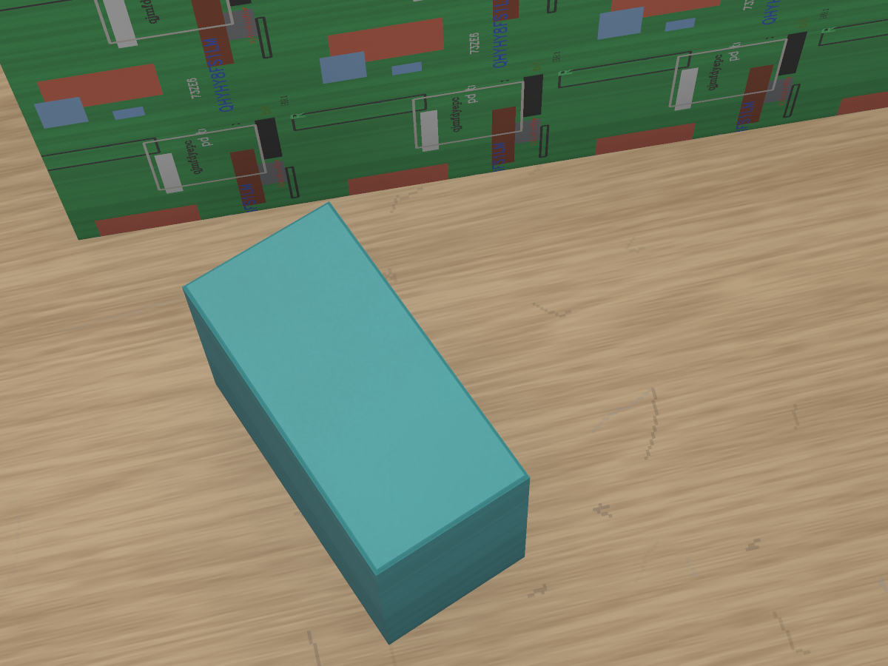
At what distance from the camera does the box at (362, 420) appear?
a: 4.0 inches
b: 7.6 inches
c: 14.2 inches
d: 2.2 inches
c: 14.2 inches
Distance from camera to the spot at (311, 420): does it exceed 30 inches?
a: Yes
b: No
b: No
I want to know how far the spot at (603, 582) is from the camera.
a: 34.5 inches
b: 7.2 inches
c: 15.8 inches
d: 3.3 inches
c: 15.8 inches
How much distance separates the camera from the spot at (395, 274)?
a: 11.3 inches
b: 17.1 inches
b: 17.1 inches
